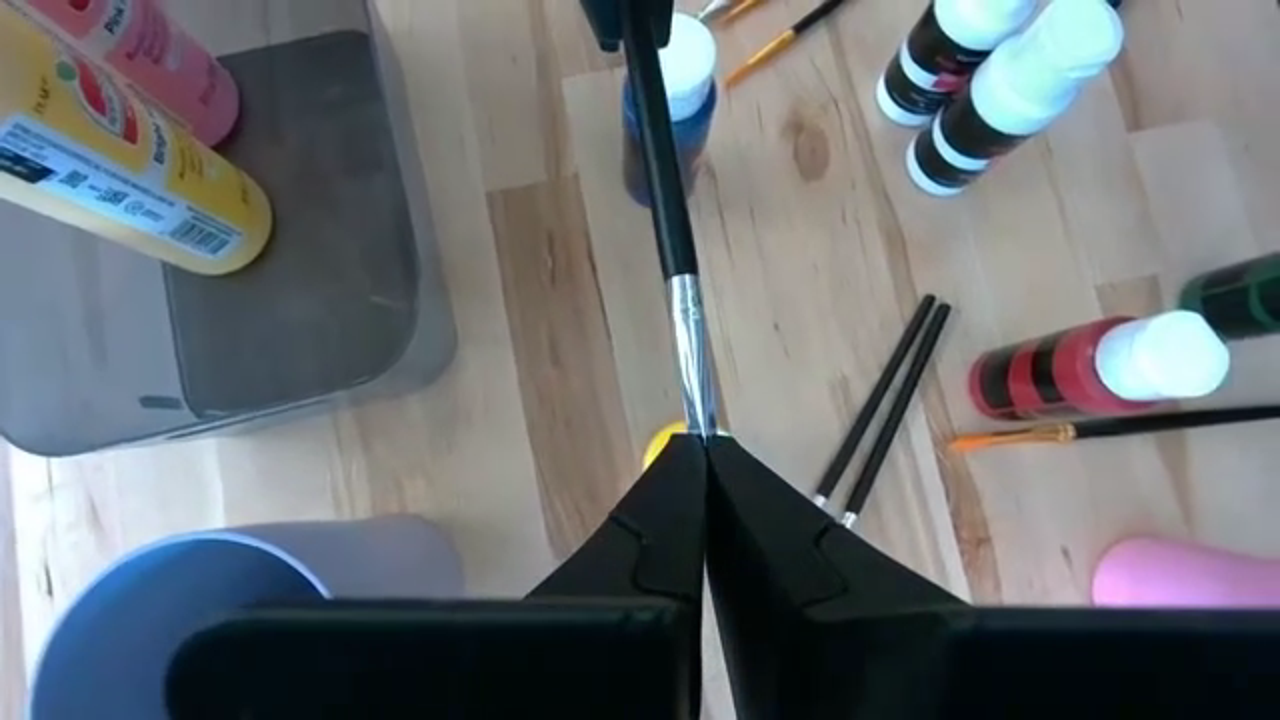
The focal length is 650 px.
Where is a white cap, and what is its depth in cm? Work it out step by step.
Pixel: (1163, 361)
Edge pixels: (1152, 318), (1172, 398)
Size in the image = √((1172 - 1152)² + (398 - 318)²) = 82 px
Physical size ≈ 2.5 cm
Distance = focal length · physical size / size in the image = 650 · 2.5 / 82 = 19.8 cm
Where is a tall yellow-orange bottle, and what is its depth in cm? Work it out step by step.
Pixel: (105, 169)
Edge pixels: (69, 222), (145, 107)
Size in the image = √((145 - 69)² + (222 - 107)²) = 138 px
Physical size ≈ 4.6 cm
Distance = focal length · physical size / size in the image = 650 · 4.6 / 138 = 21.7 cm
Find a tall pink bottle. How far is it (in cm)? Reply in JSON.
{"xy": [145, 57], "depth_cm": 24.1}
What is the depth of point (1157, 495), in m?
0.287
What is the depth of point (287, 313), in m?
0.291
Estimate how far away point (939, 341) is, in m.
0.295
